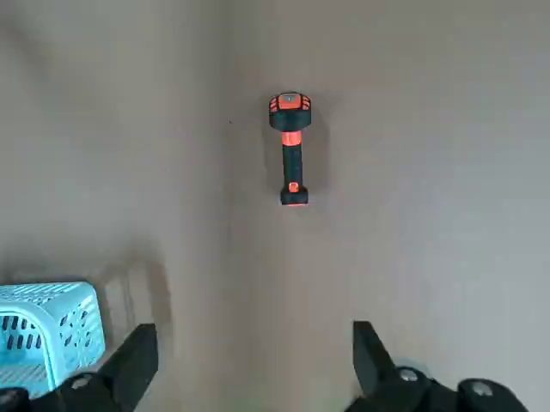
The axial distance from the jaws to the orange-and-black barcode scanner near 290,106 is 40 cm.
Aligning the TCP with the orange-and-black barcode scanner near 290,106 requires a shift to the right.
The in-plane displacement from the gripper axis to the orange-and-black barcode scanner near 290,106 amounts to 3 cm right and 17 cm up.
